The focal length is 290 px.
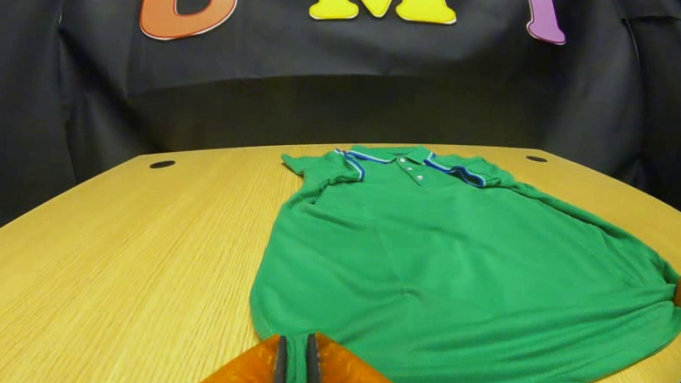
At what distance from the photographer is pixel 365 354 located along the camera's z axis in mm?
130

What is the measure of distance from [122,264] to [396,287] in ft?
0.755

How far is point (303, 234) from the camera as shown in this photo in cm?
25.3

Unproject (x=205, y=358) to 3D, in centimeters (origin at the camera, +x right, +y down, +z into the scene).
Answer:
(-7.2, 10.4, 12.0)

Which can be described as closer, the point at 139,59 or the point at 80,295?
the point at 80,295

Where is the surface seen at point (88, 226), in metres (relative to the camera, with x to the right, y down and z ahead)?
(-0.305, 0.041, 0.247)

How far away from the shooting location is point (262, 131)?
0.623 metres

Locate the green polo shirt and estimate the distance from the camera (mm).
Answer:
(451, 266), 208 mm

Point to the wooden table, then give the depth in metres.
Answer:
[111, 266], 0.185 metres

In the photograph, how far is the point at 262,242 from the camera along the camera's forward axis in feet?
0.789

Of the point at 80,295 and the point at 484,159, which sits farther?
the point at 484,159

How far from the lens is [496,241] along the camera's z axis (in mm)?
238

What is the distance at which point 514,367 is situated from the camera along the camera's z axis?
11.0 centimetres

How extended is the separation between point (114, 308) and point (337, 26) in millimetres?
679

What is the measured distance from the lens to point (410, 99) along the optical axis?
61.5 centimetres

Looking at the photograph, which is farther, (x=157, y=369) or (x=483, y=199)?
(x=483, y=199)

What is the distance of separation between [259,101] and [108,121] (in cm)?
40.9

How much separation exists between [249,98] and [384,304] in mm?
575

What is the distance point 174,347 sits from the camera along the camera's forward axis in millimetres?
122
